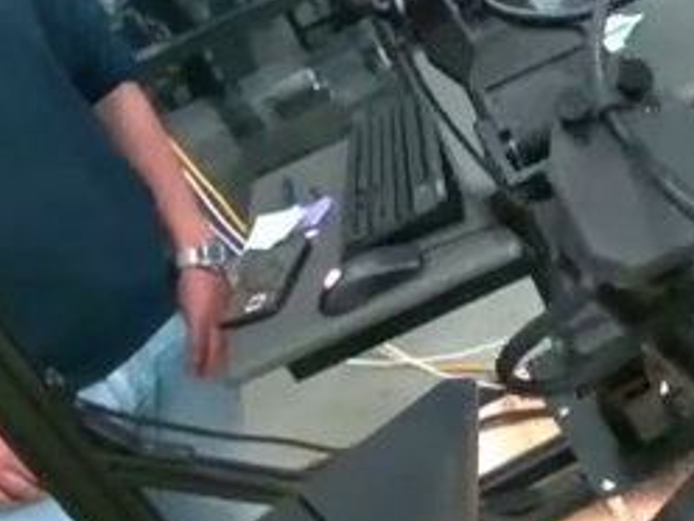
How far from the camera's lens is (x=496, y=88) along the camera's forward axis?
0.414 metres

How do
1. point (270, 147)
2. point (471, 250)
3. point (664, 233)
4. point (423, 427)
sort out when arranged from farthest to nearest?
1. point (270, 147)
2. point (471, 250)
3. point (664, 233)
4. point (423, 427)

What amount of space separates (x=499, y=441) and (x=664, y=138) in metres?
0.559

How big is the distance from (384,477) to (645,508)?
0.656 m

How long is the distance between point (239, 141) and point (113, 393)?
2830 millimetres

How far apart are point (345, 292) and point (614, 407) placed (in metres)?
0.419

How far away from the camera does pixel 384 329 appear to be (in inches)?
40.44

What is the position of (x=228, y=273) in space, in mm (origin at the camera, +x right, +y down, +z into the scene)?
(-151, 16, 1281)

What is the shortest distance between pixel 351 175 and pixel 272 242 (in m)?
0.153

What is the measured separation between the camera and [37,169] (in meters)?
1.131

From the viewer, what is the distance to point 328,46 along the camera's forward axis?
3.998 m

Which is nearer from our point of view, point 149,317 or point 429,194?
point 429,194

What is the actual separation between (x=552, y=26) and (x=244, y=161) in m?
3.596

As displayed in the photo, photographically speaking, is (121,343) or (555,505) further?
(121,343)

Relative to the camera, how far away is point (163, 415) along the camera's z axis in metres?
1.283

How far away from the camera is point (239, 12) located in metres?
3.938

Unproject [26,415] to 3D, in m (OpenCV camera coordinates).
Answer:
(-0.190, 0.095, 0.608)

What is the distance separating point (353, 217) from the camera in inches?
47.05

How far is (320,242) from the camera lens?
1.206 metres

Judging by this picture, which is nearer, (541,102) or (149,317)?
(541,102)

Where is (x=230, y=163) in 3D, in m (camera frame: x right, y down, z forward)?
(-0.459, -0.406, 3.989)

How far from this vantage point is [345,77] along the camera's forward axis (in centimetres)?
394.4

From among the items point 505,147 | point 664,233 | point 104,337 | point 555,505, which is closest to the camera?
point 664,233
